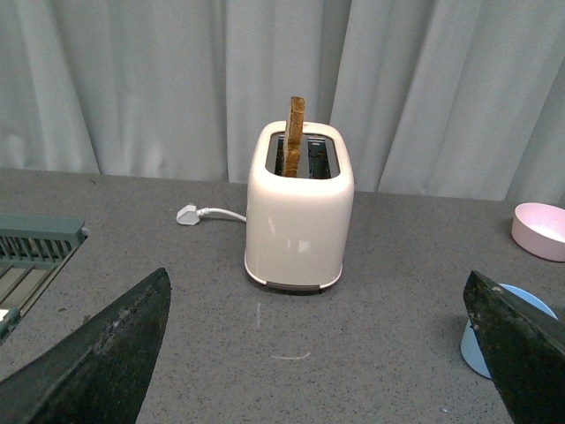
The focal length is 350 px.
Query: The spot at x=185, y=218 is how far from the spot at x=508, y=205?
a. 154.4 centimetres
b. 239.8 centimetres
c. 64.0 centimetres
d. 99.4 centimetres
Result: c.
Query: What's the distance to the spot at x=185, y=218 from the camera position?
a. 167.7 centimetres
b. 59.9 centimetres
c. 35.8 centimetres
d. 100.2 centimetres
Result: b.
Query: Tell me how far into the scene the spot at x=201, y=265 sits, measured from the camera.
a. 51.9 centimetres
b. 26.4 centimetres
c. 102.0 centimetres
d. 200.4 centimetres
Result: a.
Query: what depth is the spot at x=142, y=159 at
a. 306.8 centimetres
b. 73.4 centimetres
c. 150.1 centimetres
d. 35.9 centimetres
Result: b.
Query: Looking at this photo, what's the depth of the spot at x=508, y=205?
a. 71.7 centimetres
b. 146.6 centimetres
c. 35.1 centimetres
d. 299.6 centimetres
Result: a.
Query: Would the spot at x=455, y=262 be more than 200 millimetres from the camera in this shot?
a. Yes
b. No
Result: a.
